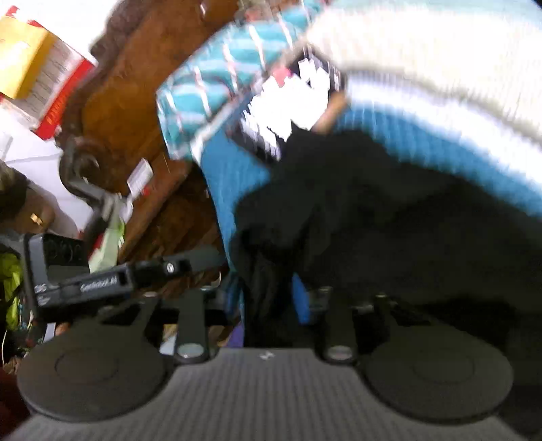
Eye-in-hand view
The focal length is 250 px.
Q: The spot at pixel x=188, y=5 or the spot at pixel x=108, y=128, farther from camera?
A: The spot at pixel x=108, y=128.
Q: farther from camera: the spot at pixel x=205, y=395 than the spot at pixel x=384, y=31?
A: No.
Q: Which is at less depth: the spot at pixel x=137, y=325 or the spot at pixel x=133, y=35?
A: The spot at pixel x=137, y=325.
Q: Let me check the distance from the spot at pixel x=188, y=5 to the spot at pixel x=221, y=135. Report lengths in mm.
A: 623 millimetres.
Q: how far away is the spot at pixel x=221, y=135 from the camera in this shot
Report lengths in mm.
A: 545 millimetres.
